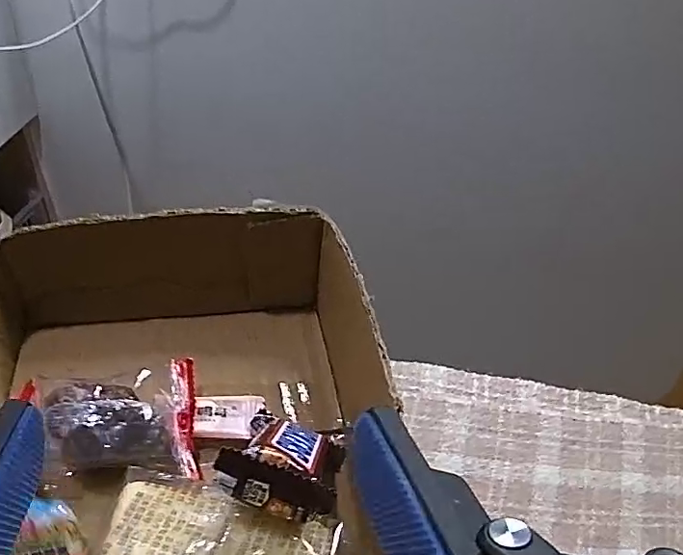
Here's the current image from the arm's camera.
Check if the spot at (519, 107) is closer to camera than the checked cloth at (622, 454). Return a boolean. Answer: false
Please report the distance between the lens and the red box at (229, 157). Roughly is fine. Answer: not in this picture
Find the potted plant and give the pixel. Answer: potted plant not visible
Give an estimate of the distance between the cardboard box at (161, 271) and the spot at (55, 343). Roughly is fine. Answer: 3 inches
